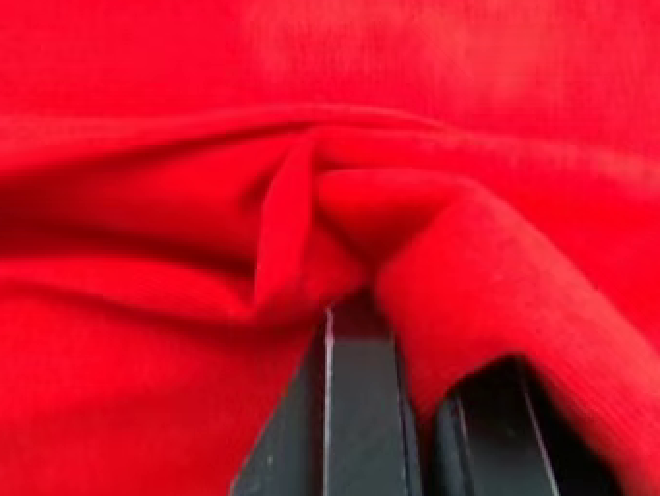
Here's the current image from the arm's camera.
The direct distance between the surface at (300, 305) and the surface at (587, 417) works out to 3.4 centimeters.
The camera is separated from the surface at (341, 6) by 10.3 centimeters.
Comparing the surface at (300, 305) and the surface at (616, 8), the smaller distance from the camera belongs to the surface at (300, 305).
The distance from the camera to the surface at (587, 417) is 6.3 centimeters.
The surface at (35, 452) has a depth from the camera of 8.6 centimeters.
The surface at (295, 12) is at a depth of 10.2 centimeters.
